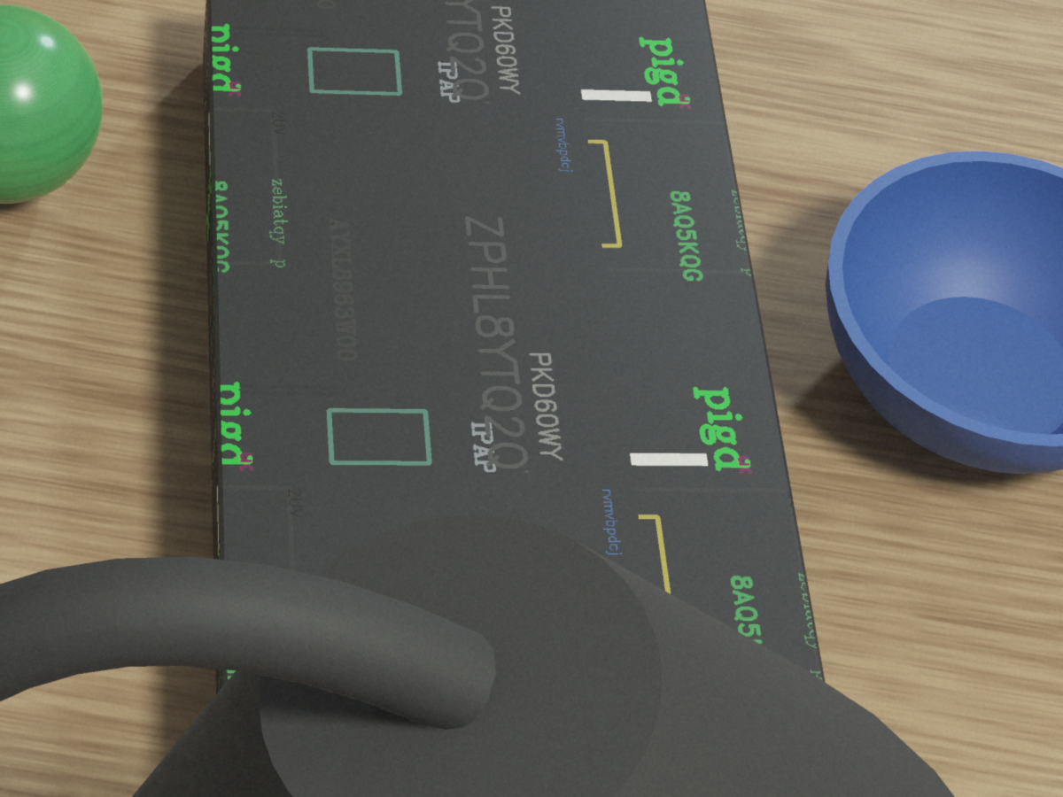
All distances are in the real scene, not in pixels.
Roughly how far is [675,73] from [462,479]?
0.126 meters

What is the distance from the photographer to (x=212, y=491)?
55.7 centimetres

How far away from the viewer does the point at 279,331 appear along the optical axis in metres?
0.553

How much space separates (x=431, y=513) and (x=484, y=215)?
7.9 cm

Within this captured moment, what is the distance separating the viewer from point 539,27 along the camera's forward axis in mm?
616

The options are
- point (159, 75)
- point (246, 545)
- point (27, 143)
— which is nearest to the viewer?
point (246, 545)

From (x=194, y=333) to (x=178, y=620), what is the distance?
338mm

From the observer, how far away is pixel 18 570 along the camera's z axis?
0.542 metres

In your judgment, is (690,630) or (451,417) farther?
(451,417)

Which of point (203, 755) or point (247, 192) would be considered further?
point (247, 192)

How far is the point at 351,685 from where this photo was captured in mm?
258

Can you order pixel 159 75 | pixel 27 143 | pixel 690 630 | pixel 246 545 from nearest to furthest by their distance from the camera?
1. pixel 690 630
2. pixel 246 545
3. pixel 27 143
4. pixel 159 75

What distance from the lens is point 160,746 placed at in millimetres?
522

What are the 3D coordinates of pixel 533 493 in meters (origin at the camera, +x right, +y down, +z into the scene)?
(0.000, 0.019, 0.537)

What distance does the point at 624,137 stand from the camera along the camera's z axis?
59.8 cm

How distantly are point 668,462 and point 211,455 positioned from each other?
95 millimetres

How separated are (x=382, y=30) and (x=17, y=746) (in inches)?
7.29

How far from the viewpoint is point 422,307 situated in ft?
1.843

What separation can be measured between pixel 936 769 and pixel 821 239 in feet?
0.454

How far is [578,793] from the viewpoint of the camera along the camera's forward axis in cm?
26.1

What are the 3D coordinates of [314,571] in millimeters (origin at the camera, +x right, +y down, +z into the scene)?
(-41, 33, 519)

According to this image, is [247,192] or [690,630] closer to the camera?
[690,630]

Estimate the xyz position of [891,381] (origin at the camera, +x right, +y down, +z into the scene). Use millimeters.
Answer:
(74, -4, 561)
